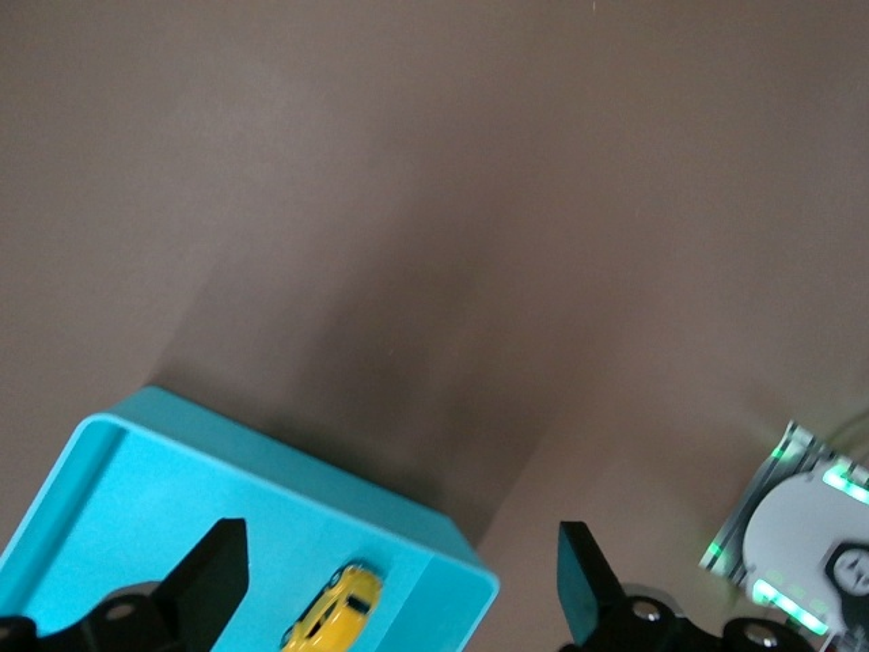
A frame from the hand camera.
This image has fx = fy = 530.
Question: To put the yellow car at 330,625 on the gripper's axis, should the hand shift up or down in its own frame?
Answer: Shift down.

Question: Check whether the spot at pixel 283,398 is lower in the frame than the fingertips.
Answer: No.

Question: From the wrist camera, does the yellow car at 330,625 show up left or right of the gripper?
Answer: Pretty sure it's left.

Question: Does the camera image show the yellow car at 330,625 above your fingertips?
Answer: No.

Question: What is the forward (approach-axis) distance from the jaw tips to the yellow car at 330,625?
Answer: The yellow car at 330,625: 10.7 inches.

